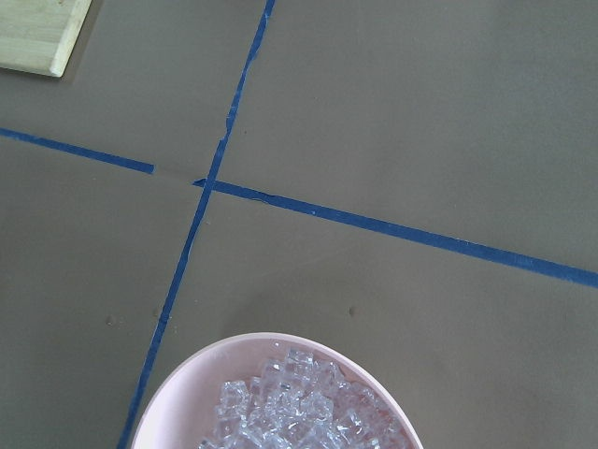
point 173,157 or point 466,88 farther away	point 173,157
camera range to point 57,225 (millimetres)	486
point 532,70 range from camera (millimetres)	340
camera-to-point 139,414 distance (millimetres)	403
